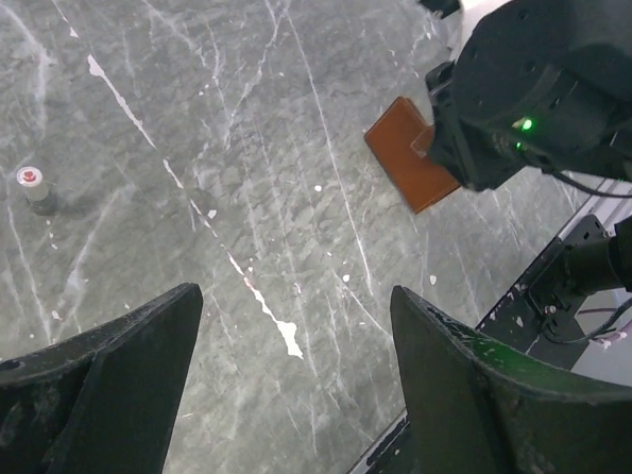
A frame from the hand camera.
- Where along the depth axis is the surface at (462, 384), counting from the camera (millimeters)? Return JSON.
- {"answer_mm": 80}
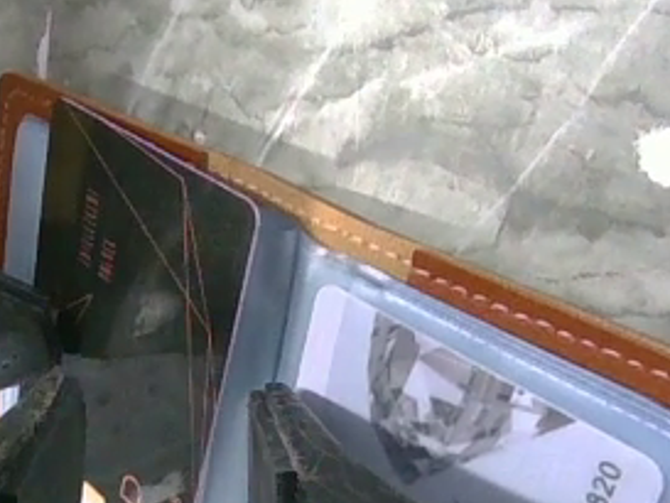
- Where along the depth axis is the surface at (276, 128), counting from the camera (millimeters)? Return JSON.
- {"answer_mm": 153}
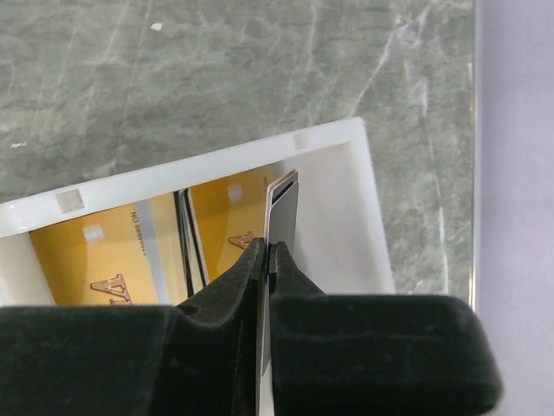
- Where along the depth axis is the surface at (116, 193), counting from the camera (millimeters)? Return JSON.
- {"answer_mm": 121}
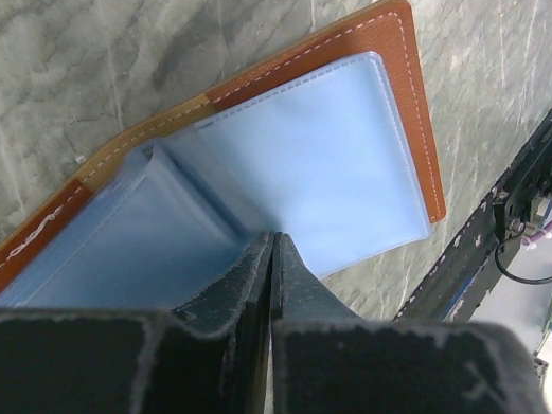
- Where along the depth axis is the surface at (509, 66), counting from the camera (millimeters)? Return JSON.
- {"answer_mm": 274}
